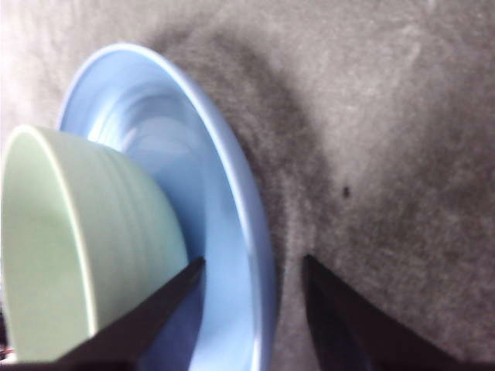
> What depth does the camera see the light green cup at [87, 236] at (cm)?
11 centimeters
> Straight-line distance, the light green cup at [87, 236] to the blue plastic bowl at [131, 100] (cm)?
10 centimeters
